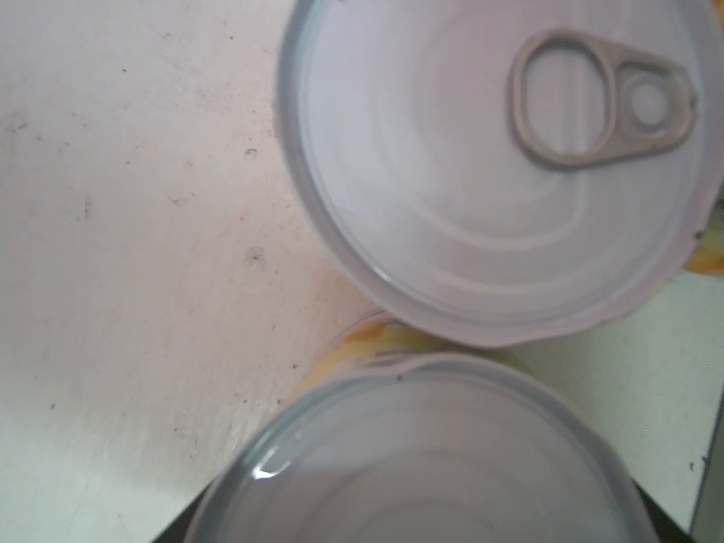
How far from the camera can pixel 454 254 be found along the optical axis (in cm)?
5.6

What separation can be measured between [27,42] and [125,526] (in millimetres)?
145

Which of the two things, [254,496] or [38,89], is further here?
[38,89]

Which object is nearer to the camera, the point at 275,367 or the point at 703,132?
the point at 703,132

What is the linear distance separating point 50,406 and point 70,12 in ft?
0.381

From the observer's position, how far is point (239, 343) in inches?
4.78

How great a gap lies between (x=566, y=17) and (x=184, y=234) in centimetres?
11.7

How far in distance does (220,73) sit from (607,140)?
117mm

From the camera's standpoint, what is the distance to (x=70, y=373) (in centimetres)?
12.7

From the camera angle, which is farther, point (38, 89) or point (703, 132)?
point (38, 89)

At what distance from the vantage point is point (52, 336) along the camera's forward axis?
12.7 cm

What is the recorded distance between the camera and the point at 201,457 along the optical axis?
123mm

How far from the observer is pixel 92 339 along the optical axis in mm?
126

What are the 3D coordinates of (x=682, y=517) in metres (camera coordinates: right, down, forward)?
(0.107, 0.077, 0.107)

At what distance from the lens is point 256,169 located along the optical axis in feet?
0.393

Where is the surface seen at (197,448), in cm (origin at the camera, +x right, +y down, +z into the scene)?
(-5.0, 5.1, 12.3)

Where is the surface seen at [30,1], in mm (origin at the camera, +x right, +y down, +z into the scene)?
(-104, -81, 126)

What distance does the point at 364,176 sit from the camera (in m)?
0.056

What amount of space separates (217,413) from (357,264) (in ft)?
0.291

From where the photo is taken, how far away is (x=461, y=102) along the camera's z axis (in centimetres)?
5.4
